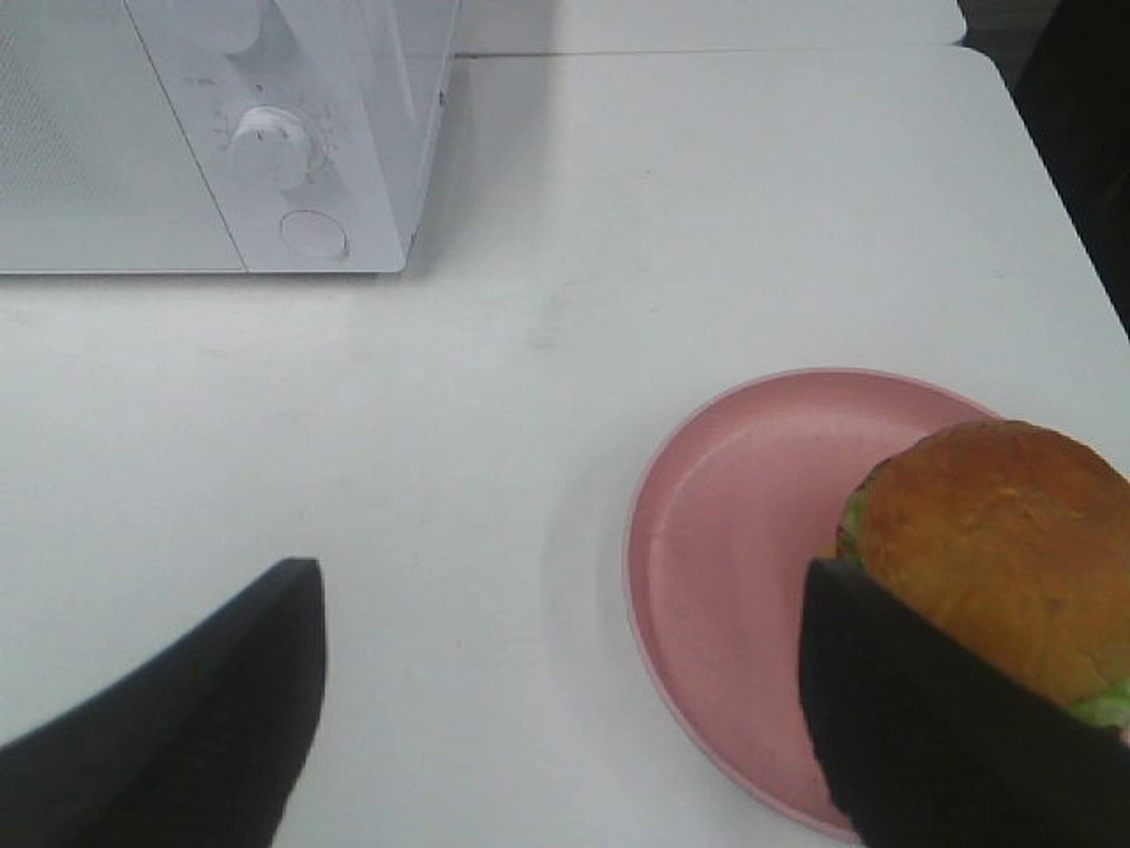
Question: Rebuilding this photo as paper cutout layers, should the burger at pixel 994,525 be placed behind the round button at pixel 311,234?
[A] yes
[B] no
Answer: [B] no

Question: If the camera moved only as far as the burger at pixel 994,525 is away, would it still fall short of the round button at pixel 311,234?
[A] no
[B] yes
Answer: [B] yes

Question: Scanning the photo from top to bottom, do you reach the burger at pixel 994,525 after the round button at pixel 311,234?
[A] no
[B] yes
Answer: [B] yes

